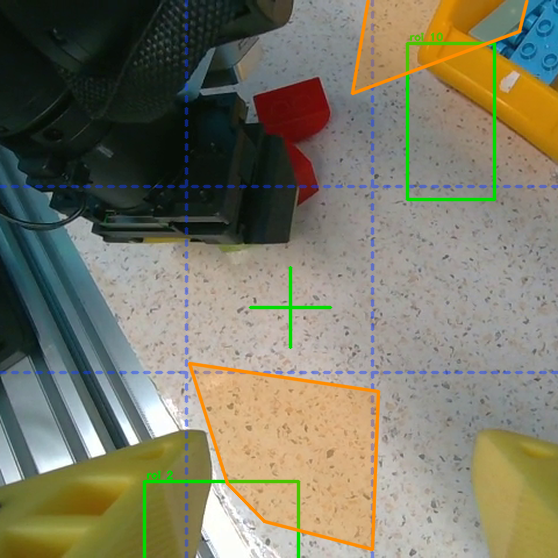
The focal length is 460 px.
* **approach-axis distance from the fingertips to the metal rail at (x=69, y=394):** 14.8 centimetres.
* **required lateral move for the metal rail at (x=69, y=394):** Left.
